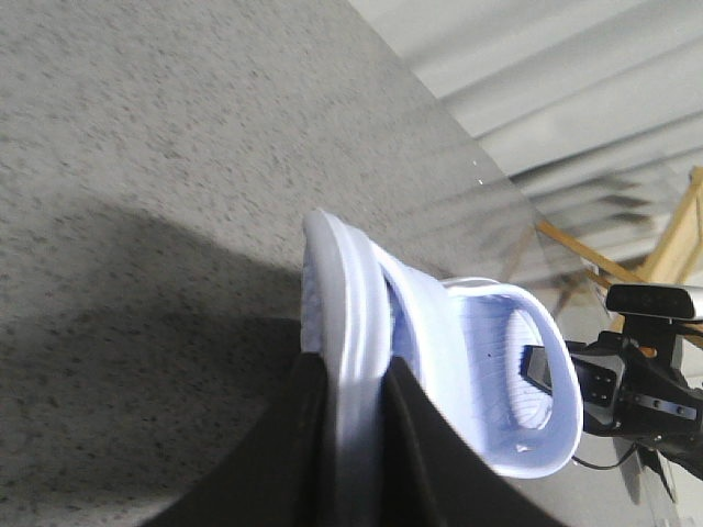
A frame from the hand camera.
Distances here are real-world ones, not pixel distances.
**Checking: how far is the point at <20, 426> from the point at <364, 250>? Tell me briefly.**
Best guess: 12 cm.

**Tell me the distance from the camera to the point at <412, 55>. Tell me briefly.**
59 cm.

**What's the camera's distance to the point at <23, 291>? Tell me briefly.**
Roughly 18 cm from the viewpoint.

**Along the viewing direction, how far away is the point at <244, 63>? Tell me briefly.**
Roughly 32 cm.

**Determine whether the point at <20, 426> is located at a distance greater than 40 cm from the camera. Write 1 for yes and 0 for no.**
0

